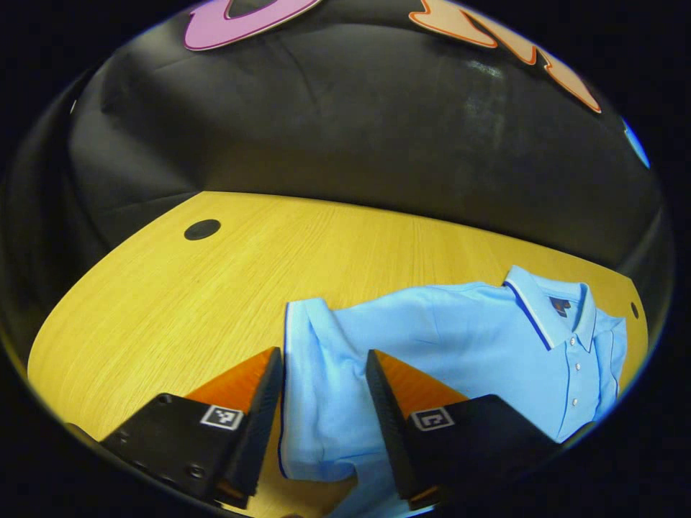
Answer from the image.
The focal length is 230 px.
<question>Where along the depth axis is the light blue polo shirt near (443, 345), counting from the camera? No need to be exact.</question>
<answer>Around 149mm.</answer>
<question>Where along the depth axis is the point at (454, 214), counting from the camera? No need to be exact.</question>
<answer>Around 298mm.</answer>
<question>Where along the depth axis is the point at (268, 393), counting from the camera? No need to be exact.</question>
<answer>Around 89mm.</answer>
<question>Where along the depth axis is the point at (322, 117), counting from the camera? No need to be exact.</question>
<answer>Around 228mm.</answer>
